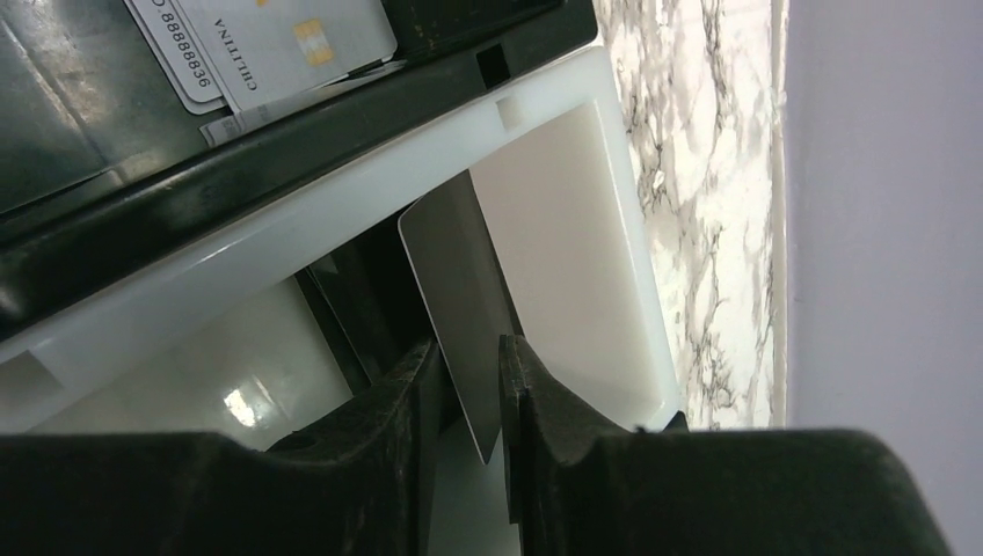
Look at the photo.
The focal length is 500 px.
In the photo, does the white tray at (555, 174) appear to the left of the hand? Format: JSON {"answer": false}
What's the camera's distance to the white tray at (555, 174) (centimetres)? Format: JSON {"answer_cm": 14.2}
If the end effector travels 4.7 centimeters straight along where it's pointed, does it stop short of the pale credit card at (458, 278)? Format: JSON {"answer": false}
